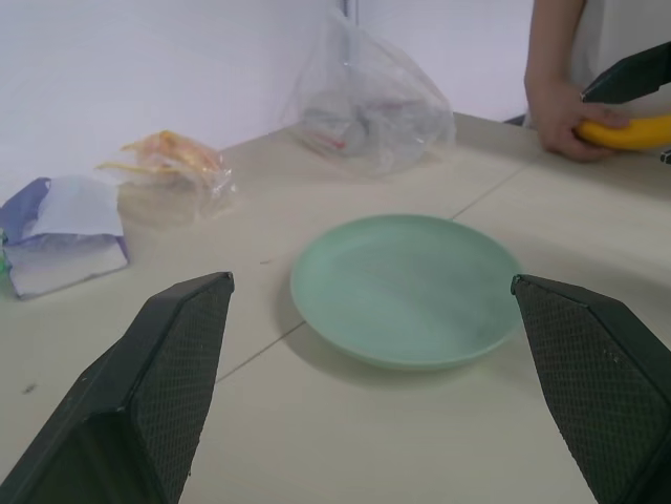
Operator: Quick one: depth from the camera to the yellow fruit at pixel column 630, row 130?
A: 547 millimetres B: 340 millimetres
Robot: A
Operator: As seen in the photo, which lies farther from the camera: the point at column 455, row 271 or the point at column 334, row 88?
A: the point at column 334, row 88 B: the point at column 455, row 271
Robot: A
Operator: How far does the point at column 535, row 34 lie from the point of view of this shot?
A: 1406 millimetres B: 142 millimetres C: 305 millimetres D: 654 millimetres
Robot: D
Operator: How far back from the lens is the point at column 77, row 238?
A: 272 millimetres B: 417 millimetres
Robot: B
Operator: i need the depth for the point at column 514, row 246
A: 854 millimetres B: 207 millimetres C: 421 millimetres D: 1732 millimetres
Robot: C
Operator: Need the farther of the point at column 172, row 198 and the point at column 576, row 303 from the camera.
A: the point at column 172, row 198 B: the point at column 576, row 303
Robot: A
